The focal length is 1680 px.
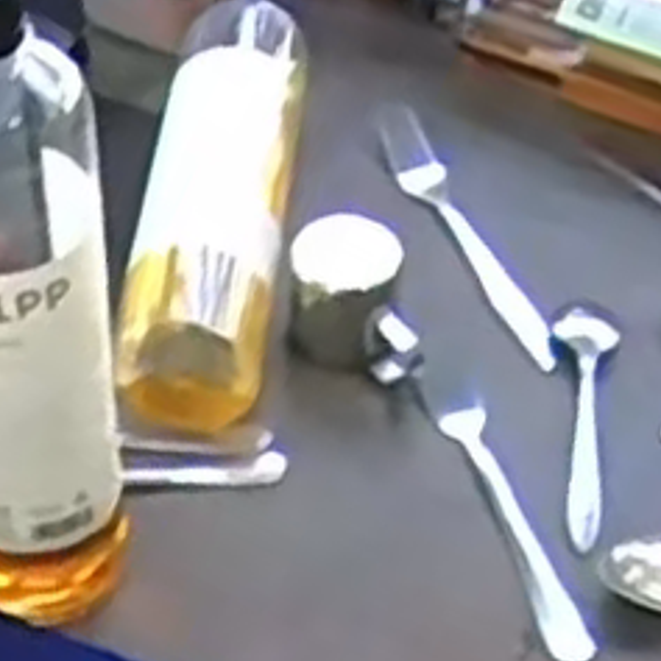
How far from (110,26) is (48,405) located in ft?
1.351

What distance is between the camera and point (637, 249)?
817 millimetres

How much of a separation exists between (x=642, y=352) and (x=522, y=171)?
126mm

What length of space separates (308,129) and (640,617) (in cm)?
31.7

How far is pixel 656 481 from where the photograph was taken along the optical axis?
28.31 inches

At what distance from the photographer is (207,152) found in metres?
0.825

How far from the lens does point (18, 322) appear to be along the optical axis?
1.739 ft

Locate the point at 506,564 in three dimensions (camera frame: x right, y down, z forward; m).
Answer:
(0.070, 0.093, 0.685)

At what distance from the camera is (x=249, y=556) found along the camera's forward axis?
0.679m

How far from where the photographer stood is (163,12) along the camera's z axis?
89.6 centimetres

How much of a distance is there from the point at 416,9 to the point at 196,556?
385 mm

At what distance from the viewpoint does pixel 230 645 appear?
2.119 feet

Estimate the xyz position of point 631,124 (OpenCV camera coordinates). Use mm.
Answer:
(154, -106, 869)

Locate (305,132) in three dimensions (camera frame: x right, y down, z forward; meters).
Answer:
(-0.013, -0.102, 0.858)

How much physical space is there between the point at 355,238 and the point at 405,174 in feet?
0.388

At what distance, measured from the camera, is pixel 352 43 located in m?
0.913

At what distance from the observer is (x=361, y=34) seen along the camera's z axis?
3.033ft

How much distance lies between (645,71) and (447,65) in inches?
4.13
